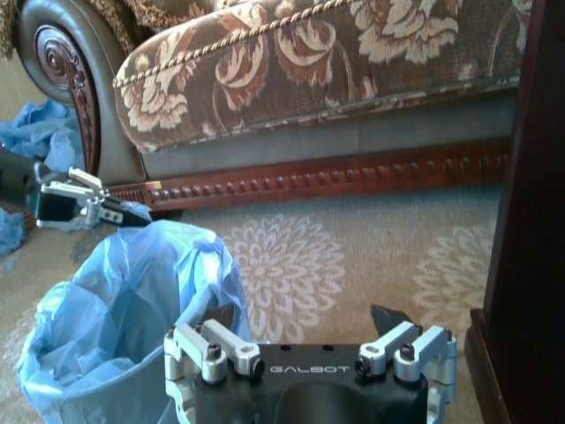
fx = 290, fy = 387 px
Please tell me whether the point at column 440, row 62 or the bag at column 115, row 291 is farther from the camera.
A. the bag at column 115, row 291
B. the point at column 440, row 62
B. the point at column 440, row 62
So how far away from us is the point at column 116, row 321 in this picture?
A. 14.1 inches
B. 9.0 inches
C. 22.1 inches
A. 14.1 inches
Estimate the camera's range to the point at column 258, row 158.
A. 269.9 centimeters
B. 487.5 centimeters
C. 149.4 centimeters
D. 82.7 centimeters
D. 82.7 centimeters
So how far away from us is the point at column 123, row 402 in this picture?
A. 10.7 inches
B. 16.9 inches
A. 10.7 inches
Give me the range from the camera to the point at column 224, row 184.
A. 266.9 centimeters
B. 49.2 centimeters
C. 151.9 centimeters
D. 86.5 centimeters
D. 86.5 centimeters
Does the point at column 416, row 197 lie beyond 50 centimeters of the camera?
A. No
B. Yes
B. Yes
